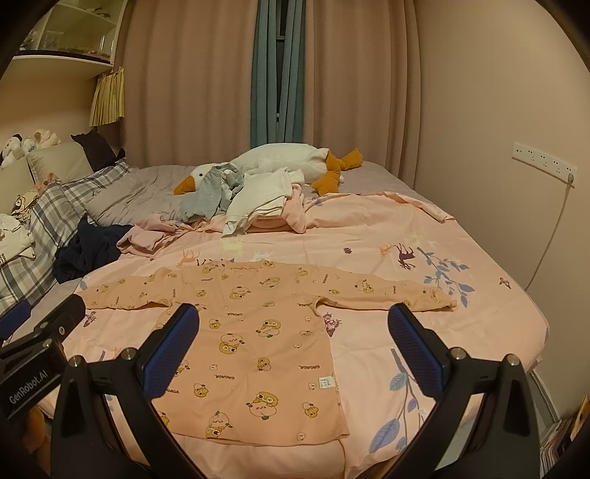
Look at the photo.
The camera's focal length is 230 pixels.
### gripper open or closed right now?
It's open, with the two fingers spread well apart.

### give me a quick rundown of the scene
A bedroom with a bed under a pink floral cover, and an orange long-sleeved top with cartoon prints laid out flat on it. Behind it are some piled clothes and a big white plush toy with orange feet, with tan and teal curtains at the back. A black gripper is in the foreground, and there's a power strip on the right wall.

### Next: depth of the spot at pixel <215, 314> minus depth of the spot at pixel <282, 390>. [centimeters]
14.9 cm.

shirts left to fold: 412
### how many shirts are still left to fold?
412 shirts

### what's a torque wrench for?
It tightens a bolt or nut to a set torque so it's neither too loose nor too tight.

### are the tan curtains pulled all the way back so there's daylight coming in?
No, the curtains are mostly drawn and no daylight is coming in.

